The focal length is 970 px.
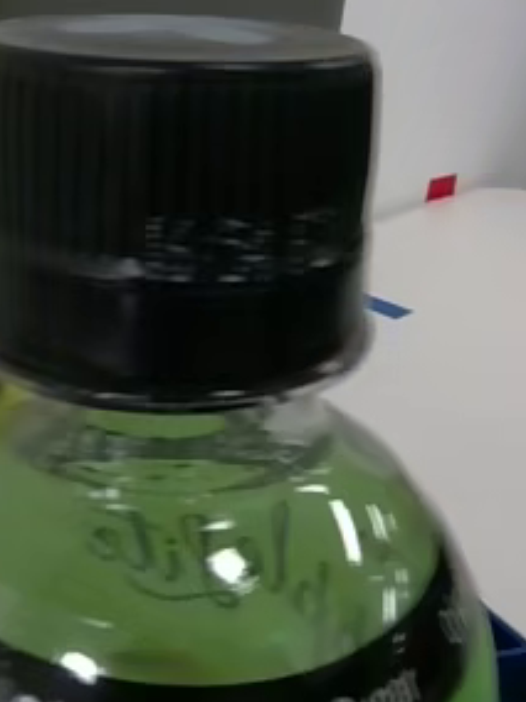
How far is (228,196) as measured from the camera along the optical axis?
0.262ft

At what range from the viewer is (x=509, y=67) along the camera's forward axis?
0.820 m

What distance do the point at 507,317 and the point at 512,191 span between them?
0.307 meters

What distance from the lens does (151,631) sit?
0.084 meters

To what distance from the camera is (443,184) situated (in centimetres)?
81.6

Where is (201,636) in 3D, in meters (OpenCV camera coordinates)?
(-0.005, 0.025, 0.084)

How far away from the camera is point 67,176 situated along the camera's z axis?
80 millimetres

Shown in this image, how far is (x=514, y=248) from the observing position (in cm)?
72.0

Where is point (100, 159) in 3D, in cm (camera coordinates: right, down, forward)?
(-1.3, -1.6, 7.8)

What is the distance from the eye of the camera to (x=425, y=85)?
2.453 feet

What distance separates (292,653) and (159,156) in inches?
1.75

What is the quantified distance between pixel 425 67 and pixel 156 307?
70.2cm

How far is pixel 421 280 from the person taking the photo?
647mm

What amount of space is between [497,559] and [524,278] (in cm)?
33.1

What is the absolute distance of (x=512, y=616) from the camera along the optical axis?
34.0 centimetres

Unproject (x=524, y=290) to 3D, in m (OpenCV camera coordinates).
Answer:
(0.168, -0.039, 0.643)

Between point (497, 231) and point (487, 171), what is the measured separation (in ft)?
0.385
